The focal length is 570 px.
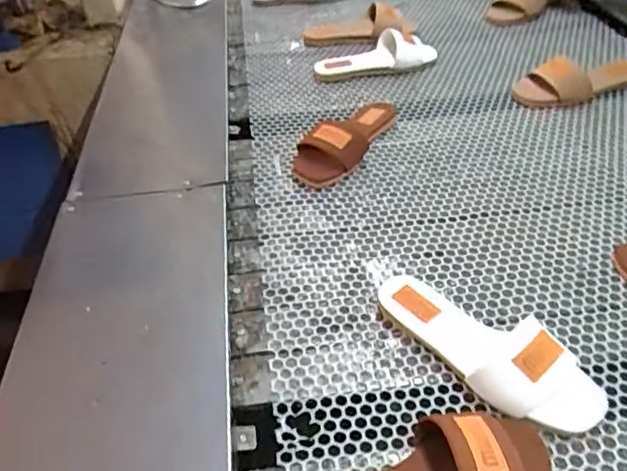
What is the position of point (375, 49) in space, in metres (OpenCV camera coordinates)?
(0.127, -0.380, 1.158)

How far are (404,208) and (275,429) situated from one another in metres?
0.38

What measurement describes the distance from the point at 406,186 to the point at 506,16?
64.6cm

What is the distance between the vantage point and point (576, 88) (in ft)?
3.33

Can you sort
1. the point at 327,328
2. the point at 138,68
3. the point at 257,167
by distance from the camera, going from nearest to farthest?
the point at 327,328
the point at 257,167
the point at 138,68

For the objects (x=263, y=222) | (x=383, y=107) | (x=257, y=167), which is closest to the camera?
(x=263, y=222)

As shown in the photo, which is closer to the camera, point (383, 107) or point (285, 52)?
point (383, 107)

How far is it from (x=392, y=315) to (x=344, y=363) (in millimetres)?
83

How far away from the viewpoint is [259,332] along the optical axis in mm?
663

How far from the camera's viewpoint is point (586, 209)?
797 millimetres

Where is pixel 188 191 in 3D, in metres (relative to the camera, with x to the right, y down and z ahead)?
(-0.185, -0.065, 0.835)

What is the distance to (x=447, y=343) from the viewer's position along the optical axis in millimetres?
612

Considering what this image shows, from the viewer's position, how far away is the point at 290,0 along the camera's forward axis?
145.4 cm

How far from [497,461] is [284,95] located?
810 mm

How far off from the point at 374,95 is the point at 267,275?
50.0cm

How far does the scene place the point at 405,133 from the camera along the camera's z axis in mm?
978

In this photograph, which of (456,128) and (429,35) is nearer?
(456,128)

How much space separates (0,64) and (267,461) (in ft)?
3.84

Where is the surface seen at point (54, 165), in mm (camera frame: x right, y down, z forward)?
(-644, -174, 1407)

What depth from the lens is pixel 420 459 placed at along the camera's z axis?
514mm

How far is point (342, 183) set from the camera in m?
0.86

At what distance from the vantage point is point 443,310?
25.31 inches
